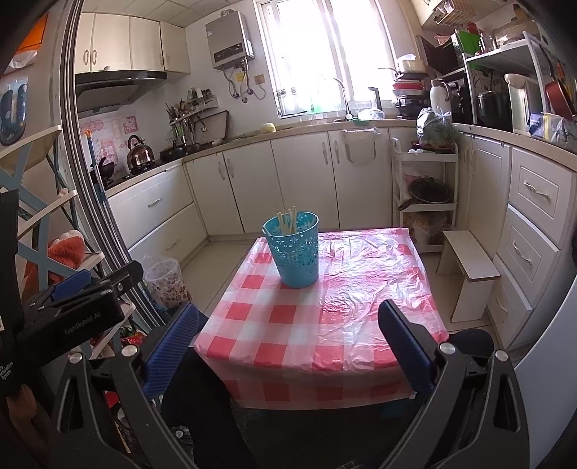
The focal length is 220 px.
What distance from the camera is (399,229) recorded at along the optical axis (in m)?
0.699

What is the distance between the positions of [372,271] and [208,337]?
43.6 cm

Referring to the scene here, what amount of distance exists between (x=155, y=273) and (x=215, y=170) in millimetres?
856

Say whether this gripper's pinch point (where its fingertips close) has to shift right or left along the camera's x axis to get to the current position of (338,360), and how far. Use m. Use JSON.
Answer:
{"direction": "right", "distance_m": 0.088}

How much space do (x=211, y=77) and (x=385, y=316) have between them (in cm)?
232.3

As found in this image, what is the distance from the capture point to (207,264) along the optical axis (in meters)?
1.591

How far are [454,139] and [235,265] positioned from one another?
1.576 m

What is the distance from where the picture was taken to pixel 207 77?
5.215ft

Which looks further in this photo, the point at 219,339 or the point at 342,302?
the point at 342,302

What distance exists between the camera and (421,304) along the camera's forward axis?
404mm

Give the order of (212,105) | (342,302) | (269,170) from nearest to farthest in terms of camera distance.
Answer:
(342,302)
(269,170)
(212,105)

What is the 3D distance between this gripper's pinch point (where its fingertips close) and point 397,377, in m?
0.340

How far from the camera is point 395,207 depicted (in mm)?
1306

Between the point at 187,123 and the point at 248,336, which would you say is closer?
the point at 248,336

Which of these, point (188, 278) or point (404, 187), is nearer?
point (404, 187)

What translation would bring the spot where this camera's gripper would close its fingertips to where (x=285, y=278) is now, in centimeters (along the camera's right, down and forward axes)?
(-0.8, 5.6, 42.5)

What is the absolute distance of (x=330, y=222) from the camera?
5.038 feet

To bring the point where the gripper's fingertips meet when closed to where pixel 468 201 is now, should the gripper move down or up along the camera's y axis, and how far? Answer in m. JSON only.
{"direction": "up", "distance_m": 0.248}

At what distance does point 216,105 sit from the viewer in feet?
5.682

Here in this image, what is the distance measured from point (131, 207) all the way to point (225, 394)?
1226 mm

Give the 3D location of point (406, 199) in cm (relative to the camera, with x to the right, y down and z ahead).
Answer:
(66.7, -24.0, 111.5)

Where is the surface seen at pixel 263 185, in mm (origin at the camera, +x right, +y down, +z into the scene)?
(-173, -389, 1510)

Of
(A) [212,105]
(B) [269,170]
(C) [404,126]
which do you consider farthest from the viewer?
(A) [212,105]

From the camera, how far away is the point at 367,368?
32.2 cm

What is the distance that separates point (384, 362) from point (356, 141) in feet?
3.610

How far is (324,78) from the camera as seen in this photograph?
1508mm

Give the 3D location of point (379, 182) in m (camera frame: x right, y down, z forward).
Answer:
(0.576, -0.373, 1.287)
